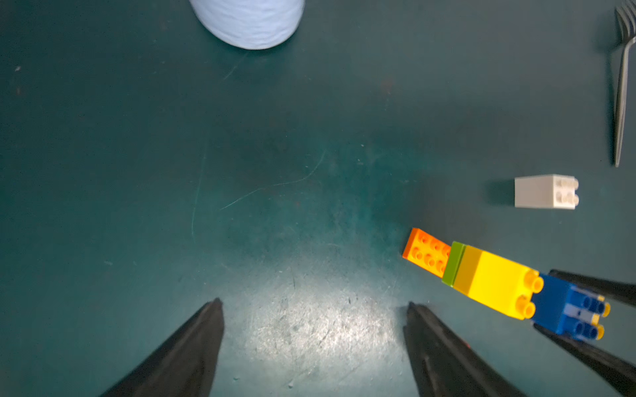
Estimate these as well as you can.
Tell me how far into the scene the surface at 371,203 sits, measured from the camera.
It's about 22.6 cm away.
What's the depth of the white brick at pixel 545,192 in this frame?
24.0 cm from the camera.
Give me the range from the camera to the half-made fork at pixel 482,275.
Approximately 14.4 cm.
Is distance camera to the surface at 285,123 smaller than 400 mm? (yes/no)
Yes
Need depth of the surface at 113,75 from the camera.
Close to 18.2 cm.
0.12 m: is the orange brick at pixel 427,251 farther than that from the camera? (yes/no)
Yes
